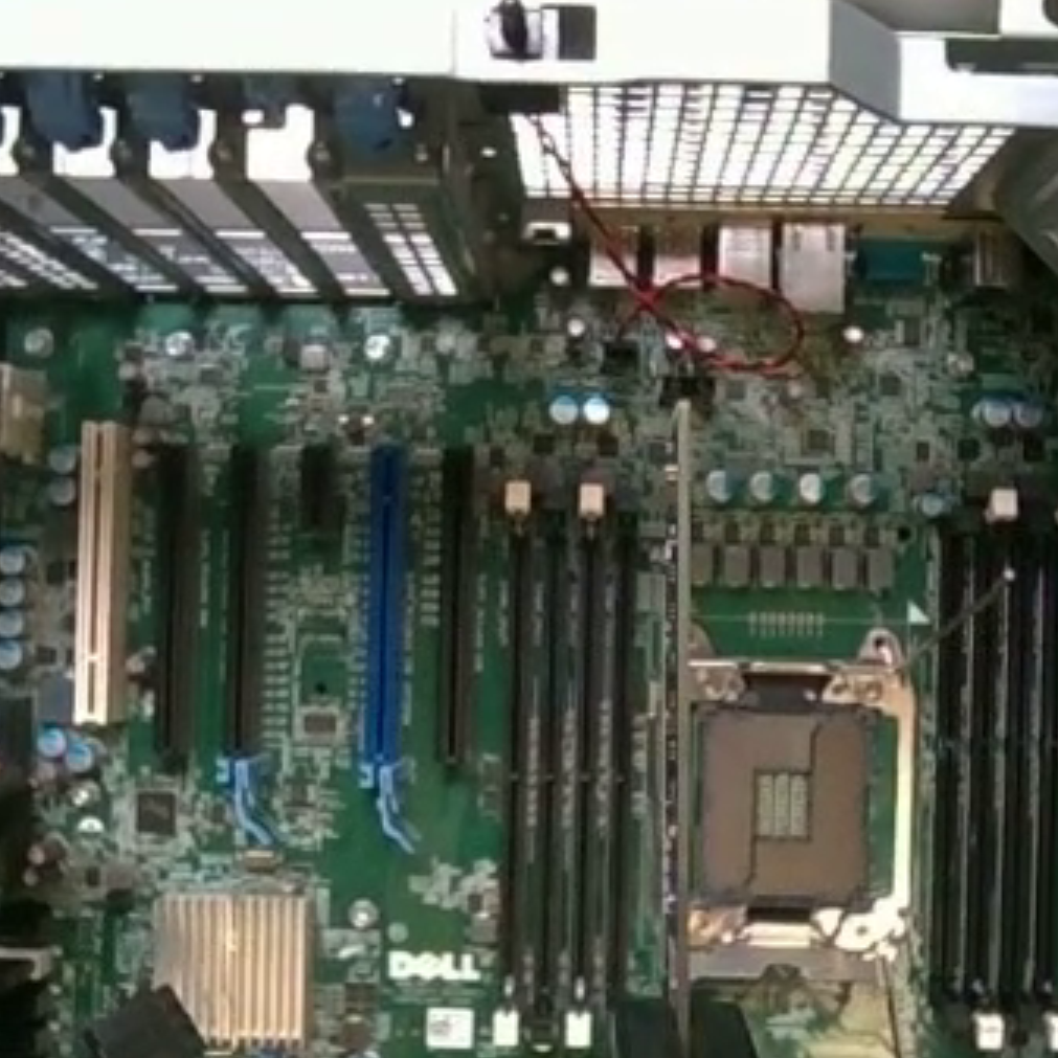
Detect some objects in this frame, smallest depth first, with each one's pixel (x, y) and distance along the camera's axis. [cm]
- silver heat sink: [240, 965], 35.6 cm
- metal CPU socket: [783, 795], 35.9 cm

